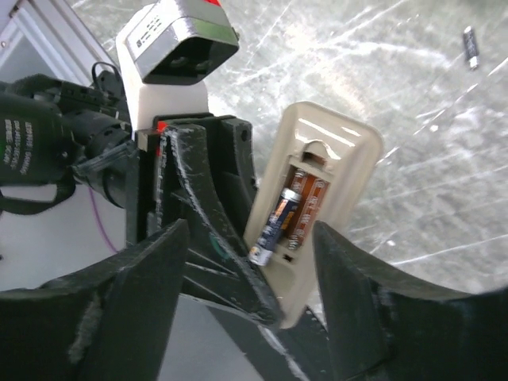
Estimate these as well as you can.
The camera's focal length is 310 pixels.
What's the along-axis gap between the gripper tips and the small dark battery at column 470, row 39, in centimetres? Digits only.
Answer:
26
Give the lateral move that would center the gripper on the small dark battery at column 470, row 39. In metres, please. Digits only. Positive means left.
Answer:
-0.23
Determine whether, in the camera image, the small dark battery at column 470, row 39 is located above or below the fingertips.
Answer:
above
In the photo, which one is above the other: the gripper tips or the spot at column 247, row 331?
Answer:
the gripper tips
